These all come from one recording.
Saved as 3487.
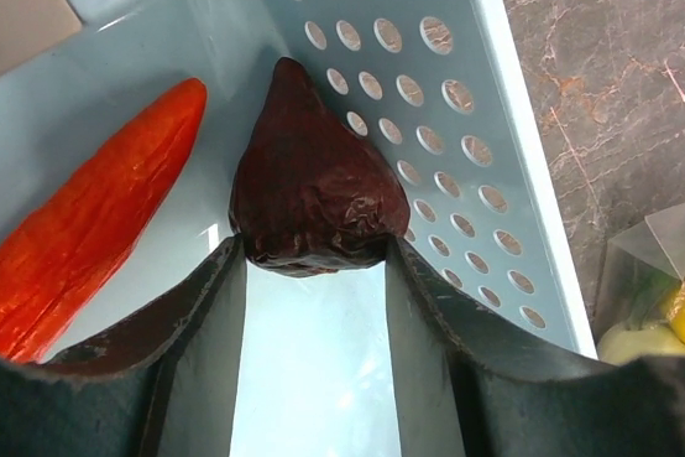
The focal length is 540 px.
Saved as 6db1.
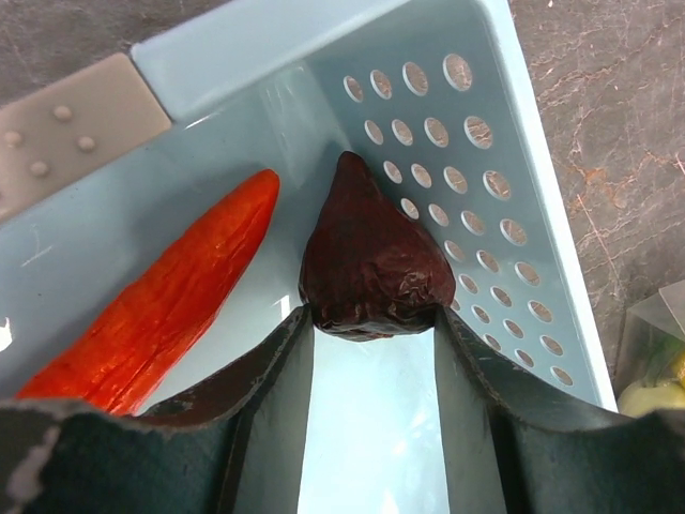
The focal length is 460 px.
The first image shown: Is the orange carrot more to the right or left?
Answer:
left
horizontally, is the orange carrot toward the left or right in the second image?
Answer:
left
